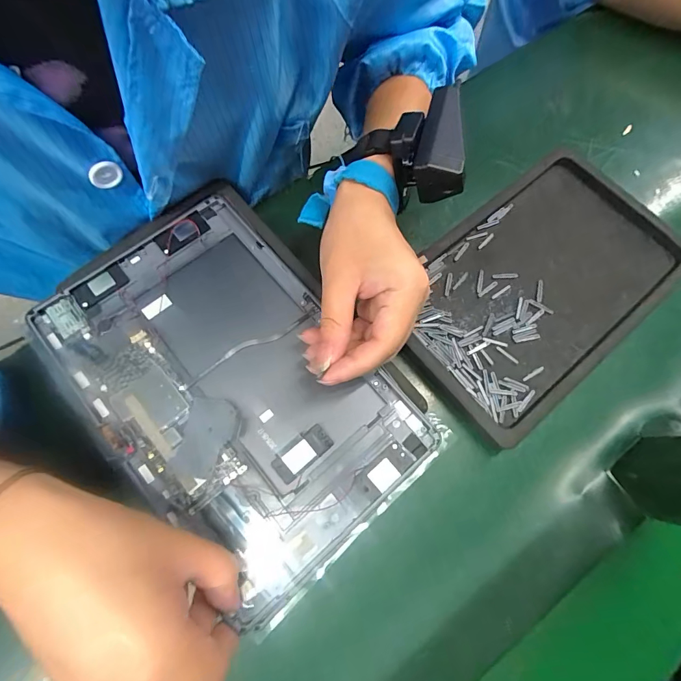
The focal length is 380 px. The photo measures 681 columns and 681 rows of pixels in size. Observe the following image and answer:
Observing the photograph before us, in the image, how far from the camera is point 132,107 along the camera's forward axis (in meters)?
0.20

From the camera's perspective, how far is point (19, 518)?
0.16 metres

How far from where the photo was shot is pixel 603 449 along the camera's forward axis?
0.939ft

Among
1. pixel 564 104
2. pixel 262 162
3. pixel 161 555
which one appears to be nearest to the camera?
pixel 161 555

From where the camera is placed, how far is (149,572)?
6.74 inches

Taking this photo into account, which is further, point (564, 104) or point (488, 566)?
point (564, 104)

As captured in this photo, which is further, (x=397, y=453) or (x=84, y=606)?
(x=397, y=453)

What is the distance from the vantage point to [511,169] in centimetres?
36.1

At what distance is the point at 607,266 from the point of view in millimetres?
322

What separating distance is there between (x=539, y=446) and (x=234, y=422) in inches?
8.91

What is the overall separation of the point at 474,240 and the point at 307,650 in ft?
1.09

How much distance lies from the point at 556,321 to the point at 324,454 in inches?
8.47

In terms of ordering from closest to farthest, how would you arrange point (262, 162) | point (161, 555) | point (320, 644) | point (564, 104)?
point (161, 555) < point (320, 644) < point (262, 162) < point (564, 104)

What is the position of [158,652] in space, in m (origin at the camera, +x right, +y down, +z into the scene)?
(-0.075, 0.130, 0.158)

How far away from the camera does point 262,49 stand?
21.8 cm

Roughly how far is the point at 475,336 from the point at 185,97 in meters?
0.25

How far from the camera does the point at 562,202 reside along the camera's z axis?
343 millimetres

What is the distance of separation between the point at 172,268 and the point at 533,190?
0.32 meters

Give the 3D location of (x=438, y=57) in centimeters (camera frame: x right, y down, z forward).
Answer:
(7.1, -20.5, 27.5)

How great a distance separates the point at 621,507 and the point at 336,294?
0.843 ft

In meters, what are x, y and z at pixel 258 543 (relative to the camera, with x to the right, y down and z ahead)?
(-0.050, 0.124, 0.231)

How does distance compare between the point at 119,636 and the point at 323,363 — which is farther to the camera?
the point at 323,363

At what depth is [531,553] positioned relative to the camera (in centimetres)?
26.9
